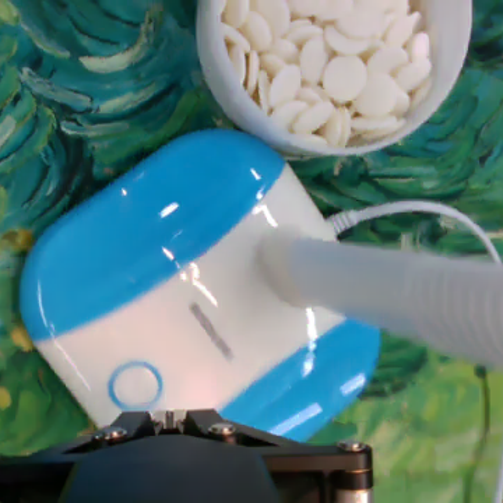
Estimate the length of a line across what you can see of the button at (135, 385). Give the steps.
Real size ≈ 2.6 cm
Edges: (109, 385), (161, 385)
Apparent size = 161 - 109 = 52 px
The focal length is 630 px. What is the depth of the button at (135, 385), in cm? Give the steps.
Depth = focal length · real size / apparent size = 630 · 2.6 / 52 = 31.5 cm
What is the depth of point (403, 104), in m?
0.308
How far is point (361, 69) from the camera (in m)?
0.304
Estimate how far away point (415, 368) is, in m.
0.369
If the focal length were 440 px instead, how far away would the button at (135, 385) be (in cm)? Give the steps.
Depth = focal length · real size / apparent size = 440 · 2.6 / 52 = 22.0 cm
